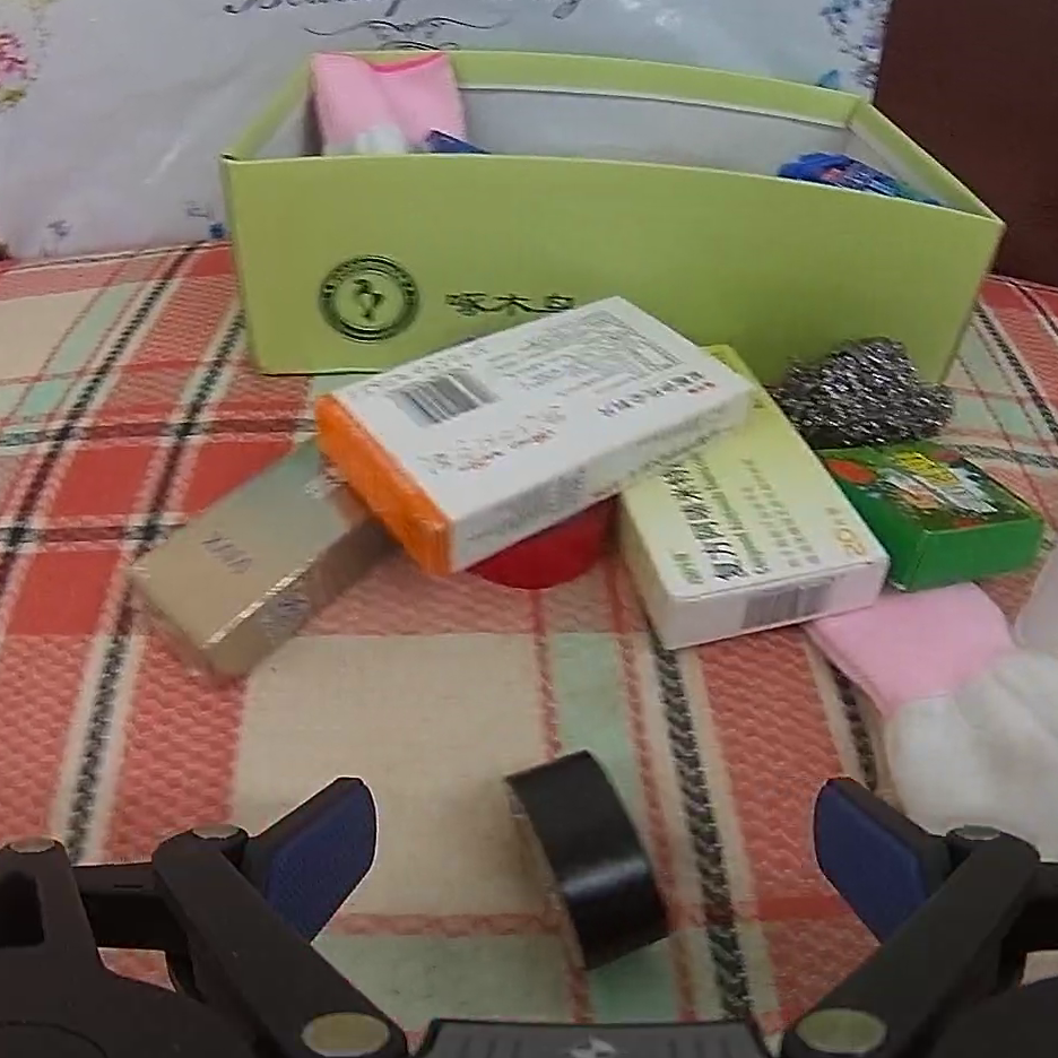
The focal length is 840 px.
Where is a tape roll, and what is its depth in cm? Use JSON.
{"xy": [592, 873], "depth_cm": 15.9}
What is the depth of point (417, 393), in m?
0.23
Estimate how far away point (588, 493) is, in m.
0.23
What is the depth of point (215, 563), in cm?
20.8
